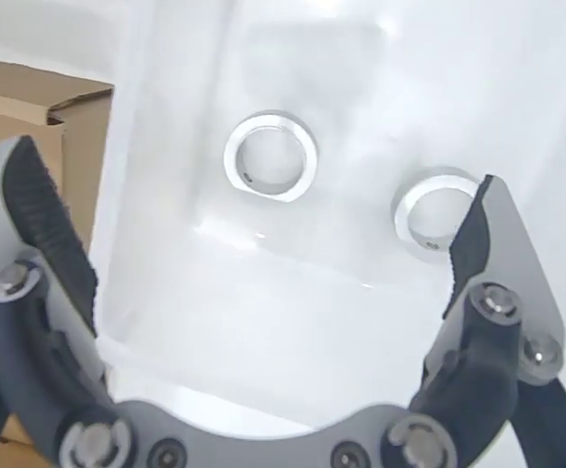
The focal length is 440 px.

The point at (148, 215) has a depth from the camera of 26 cm.
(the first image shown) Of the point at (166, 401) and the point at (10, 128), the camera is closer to the point at (10, 128).
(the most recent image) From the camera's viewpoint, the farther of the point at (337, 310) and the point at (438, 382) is the point at (337, 310).
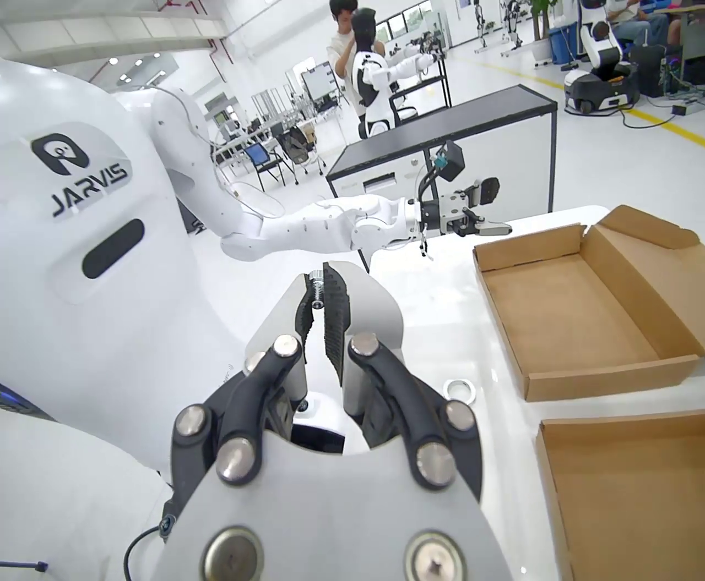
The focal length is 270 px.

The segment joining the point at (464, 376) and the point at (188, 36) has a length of 689 cm.
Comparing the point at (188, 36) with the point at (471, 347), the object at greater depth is the point at (188, 36).
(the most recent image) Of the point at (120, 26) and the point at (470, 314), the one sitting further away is the point at (120, 26).
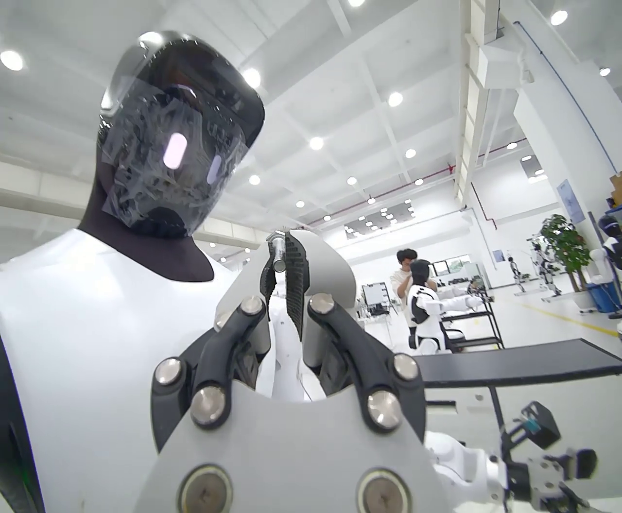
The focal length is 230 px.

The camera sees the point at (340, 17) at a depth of 281 cm.
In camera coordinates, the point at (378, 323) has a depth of 438 cm.
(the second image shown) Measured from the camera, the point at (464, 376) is 45 cm away.
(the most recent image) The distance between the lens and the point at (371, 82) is 347 cm.
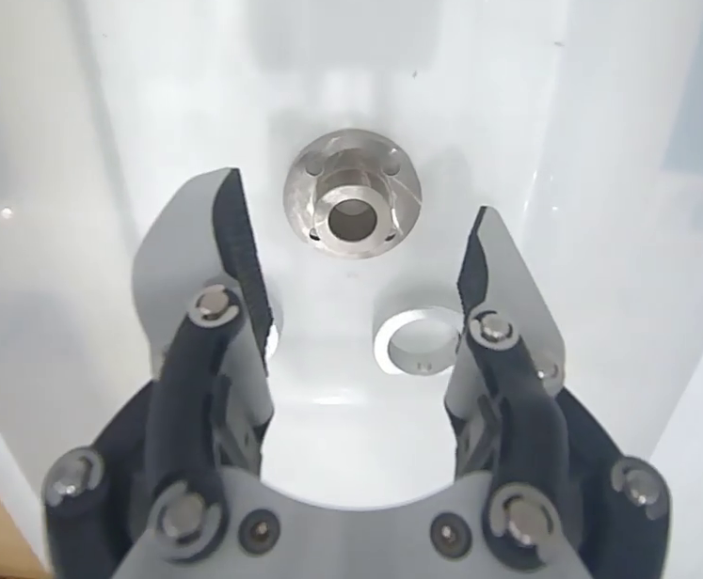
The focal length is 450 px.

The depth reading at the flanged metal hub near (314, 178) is 17 cm.
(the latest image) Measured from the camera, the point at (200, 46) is 15 cm away.
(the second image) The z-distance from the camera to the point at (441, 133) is 81 cm.
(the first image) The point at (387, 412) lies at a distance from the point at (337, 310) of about 21 cm.
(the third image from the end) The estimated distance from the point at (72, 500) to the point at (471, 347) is 234 cm.
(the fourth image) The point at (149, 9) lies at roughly 15 cm from the camera.
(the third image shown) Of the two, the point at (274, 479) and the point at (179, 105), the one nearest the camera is the point at (274, 479).
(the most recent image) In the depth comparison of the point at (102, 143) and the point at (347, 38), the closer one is the point at (347, 38).
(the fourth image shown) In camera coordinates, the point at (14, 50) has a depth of 16 cm.
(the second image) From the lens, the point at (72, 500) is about 141 cm away.
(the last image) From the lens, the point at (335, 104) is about 17 cm away.
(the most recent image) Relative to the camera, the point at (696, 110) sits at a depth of 16 cm.
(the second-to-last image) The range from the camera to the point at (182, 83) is 22 cm.
